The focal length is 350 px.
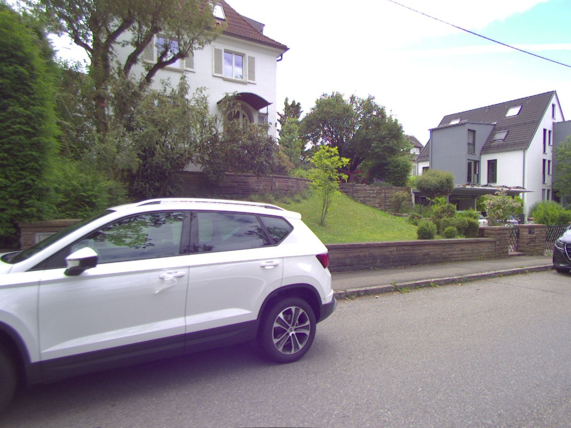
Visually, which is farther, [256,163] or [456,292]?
[256,163]

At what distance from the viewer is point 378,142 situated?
17.2 meters

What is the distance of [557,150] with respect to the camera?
33.6 m

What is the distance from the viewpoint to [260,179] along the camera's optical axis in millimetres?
12631

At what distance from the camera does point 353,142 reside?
18513 mm

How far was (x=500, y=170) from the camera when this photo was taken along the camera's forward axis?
3529 cm

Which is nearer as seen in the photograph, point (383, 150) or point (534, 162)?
point (383, 150)

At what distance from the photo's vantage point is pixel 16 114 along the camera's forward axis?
16.8 feet

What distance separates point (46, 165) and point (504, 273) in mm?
10460

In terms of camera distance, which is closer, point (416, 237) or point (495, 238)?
point (416, 237)

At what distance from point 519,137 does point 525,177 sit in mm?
3817

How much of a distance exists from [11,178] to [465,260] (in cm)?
1079

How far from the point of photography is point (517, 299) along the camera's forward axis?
6.48 metres

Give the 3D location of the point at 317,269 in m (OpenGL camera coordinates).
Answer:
(0.34, -0.58, -3.84)

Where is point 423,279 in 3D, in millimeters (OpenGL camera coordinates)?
(3012, -1372, -7728)

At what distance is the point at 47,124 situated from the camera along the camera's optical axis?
5.37 m

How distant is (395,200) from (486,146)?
84.7 ft

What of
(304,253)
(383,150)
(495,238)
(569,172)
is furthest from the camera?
(569,172)

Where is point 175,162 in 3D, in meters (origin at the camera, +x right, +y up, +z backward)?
(-3.28, 1.48, -10.38)

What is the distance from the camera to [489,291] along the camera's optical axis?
7.12 m

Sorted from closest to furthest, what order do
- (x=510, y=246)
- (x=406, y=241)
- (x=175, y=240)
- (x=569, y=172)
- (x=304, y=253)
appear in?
(x=175, y=240) < (x=304, y=253) < (x=406, y=241) < (x=510, y=246) < (x=569, y=172)

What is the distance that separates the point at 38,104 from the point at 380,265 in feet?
25.2

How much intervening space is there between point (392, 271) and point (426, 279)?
734mm
